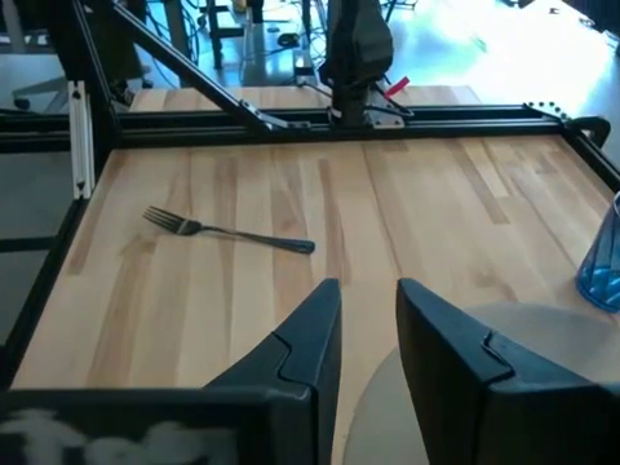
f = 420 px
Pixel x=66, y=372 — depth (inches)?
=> 15.5 in
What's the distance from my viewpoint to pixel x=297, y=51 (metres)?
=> 2.744 m
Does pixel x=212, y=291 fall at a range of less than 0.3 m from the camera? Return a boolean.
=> false
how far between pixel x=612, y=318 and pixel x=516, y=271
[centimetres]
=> 10.8 cm
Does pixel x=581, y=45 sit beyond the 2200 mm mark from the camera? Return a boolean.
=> true
